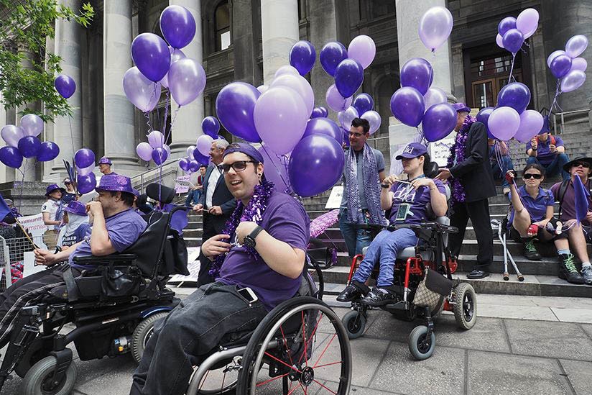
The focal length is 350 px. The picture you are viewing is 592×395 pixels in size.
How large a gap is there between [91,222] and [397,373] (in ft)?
10.8

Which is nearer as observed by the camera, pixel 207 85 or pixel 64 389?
pixel 64 389

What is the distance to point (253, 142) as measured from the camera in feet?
9.46

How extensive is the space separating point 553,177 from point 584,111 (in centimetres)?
495

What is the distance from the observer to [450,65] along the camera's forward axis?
840 cm

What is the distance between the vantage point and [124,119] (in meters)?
14.2

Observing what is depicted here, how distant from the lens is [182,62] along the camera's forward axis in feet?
15.1

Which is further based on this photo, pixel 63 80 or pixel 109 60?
pixel 109 60

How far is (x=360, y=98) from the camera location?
7418 millimetres

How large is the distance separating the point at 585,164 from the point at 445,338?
305 centimetres

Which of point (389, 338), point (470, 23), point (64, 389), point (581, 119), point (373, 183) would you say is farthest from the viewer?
point (470, 23)

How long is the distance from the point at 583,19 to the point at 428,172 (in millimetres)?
12134

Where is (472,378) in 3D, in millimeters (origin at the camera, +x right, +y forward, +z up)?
(1224, 2410, -1252)

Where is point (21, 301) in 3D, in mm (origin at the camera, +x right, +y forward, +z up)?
(-2003, 2531, -759)

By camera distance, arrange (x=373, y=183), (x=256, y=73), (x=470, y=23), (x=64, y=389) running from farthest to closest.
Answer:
(x=256, y=73) → (x=470, y=23) → (x=373, y=183) → (x=64, y=389)

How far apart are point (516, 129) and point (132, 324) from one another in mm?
4856

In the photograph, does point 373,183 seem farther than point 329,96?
No

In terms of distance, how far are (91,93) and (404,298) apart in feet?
82.0

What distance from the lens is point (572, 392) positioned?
217 centimetres

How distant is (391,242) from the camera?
9.77 ft

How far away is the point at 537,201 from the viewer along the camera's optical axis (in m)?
4.68

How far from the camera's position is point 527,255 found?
4.58 m

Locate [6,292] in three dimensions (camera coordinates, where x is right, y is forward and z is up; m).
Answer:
(-2.46, 2.96, -0.81)
